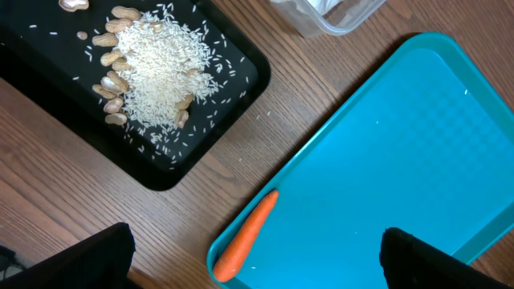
When the carrot at [230, 261] is moved to the teal tray at [404, 164], is the motion up or down in the image? Format: JSON

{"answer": "up"}

Using the teal tray at [404, 164] as the anchor, say whether the carrot at [230, 261] is right or left of it in the image. Format: JSON

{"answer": "left"}

